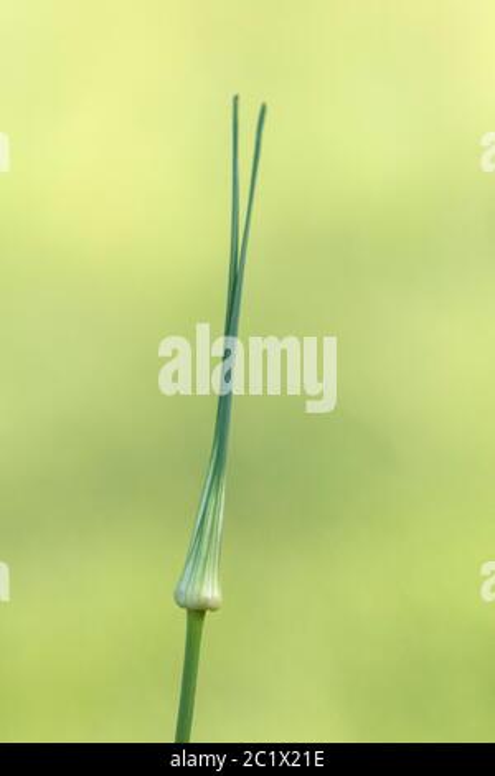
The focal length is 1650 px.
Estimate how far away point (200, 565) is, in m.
0.39
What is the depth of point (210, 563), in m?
0.39
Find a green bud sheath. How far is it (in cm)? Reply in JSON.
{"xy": [210, 504], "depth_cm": 38.0}
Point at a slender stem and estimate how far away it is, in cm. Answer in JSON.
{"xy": [188, 676], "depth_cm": 34.3}
